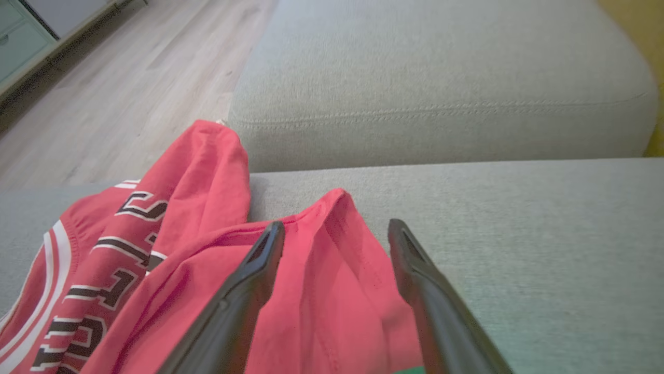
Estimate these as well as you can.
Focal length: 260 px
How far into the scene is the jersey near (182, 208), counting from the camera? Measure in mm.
About 181 millimetres.
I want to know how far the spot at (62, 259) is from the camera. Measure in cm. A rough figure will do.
About 20 centimetres.
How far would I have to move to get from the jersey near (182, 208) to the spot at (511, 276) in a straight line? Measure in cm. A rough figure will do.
About 21 centimetres.
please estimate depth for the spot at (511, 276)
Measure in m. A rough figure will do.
About 0.14 metres.
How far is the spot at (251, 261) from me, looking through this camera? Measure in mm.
About 87 millimetres.
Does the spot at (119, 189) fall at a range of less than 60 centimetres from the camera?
Yes.
